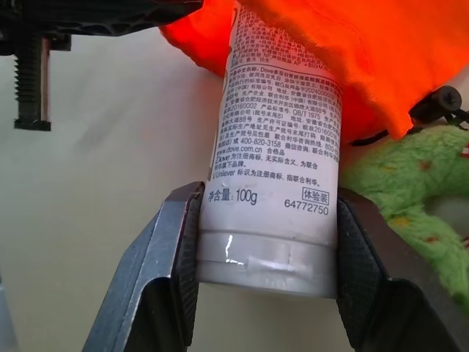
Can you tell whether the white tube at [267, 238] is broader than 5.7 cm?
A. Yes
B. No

B

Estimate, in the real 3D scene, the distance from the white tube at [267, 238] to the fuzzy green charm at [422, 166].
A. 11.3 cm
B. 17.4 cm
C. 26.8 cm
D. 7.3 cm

D

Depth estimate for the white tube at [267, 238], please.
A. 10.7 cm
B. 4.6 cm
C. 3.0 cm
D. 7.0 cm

D

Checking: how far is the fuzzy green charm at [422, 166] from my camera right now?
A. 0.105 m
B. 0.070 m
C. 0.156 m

A

